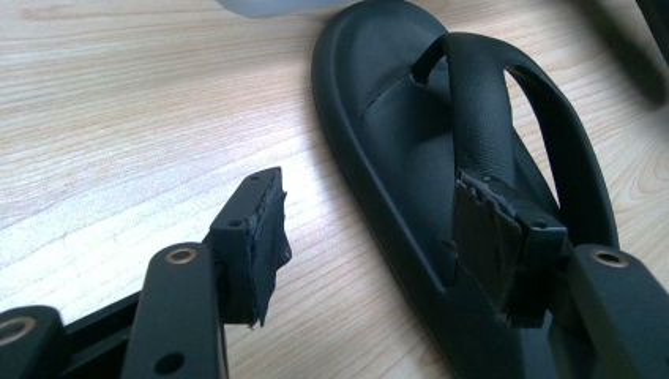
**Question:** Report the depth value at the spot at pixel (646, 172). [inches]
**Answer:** Looks like 11 inches.

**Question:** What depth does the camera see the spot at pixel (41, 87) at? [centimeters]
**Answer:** Looks like 15 centimeters.

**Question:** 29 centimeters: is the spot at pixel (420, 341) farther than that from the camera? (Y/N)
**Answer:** N

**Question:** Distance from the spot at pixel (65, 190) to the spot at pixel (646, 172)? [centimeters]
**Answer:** 38 centimeters or so.

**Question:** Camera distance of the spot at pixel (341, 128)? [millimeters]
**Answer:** Roughly 168 millimeters.

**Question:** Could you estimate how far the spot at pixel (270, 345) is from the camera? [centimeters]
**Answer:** It's roughly 14 centimeters from the lens.

